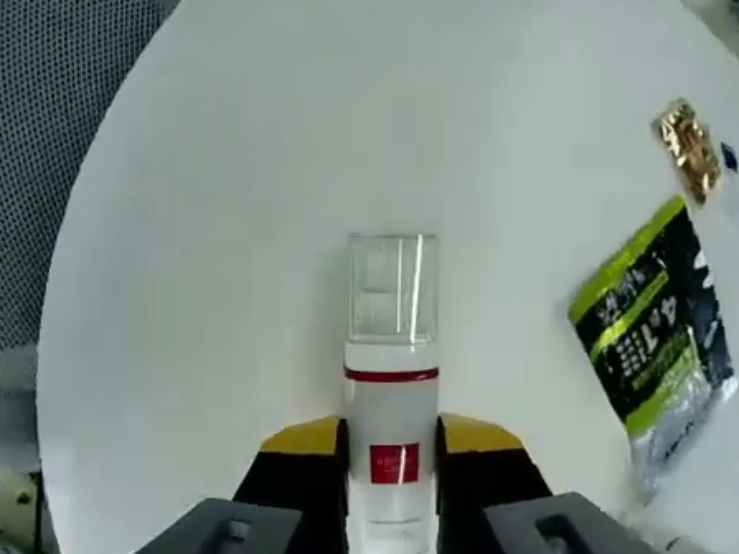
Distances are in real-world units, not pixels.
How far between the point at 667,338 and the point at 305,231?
184mm

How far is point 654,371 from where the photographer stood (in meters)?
0.129

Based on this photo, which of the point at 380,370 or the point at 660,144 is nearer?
the point at 380,370

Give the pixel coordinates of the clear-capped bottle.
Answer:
(391, 371)

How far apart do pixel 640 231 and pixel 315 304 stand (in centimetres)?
15.8

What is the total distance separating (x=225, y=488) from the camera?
122 millimetres

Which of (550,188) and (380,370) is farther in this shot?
(550,188)

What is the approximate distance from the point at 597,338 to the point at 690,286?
0.082 metres

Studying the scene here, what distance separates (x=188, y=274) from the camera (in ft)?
0.408

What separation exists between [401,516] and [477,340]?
0.074 m

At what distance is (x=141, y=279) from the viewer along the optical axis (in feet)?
0.404

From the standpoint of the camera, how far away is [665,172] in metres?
0.137

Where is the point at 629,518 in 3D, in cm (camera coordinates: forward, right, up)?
(13.0, 15.6, -15.3)

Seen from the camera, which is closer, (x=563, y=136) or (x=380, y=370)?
(x=380, y=370)

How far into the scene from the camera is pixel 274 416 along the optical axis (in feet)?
0.408

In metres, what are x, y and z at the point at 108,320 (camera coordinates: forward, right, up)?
(0.122, -0.116, -0.020)

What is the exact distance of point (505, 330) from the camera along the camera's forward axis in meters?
0.130

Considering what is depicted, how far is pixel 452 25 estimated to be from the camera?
132 millimetres
